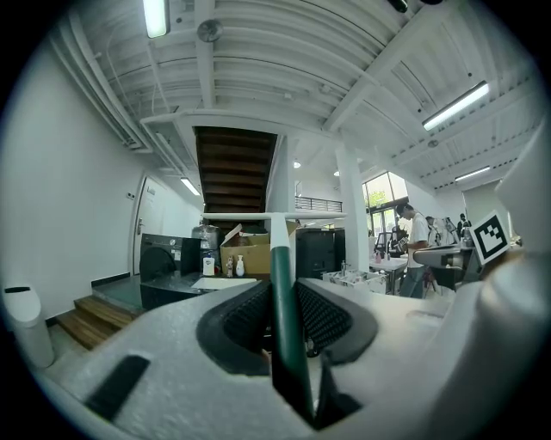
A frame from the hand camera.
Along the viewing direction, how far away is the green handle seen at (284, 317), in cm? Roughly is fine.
8 cm
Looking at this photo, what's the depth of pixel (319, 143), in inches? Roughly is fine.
71 in
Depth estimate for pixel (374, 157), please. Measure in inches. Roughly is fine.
77 in
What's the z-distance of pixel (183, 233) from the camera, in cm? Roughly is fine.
358 cm
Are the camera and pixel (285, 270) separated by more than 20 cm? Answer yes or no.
no
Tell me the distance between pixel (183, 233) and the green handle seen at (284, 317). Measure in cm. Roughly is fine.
464 cm
